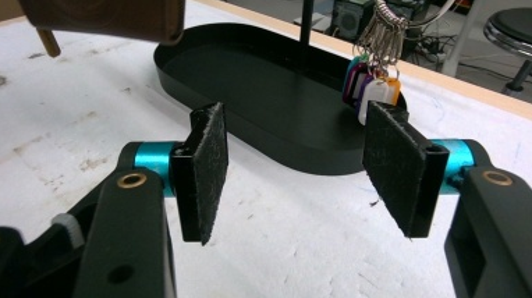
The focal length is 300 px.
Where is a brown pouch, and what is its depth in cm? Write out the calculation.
Pixel: (123, 6)
Endpoints: (22, 9), (183, 9)
Apparent span = 183 − 22 = 161 px
Physical span ≈ 10.4 cm
Distance from the camera = focal length × physical span ÷ apparent span = 300 × 10.4 ÷ 161 = 19.4 cm
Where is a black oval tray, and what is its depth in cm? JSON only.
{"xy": [233, 64], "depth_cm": 38.9}
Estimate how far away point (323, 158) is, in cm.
24.1
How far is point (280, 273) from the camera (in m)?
0.193
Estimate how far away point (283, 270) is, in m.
0.195
